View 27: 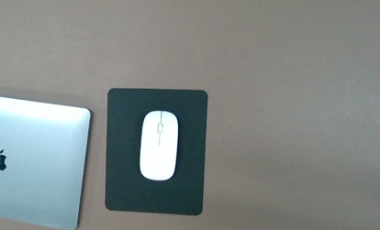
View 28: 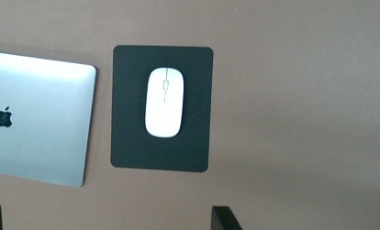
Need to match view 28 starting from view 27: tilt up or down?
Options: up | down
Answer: down
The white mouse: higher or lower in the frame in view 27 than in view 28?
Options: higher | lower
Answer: lower
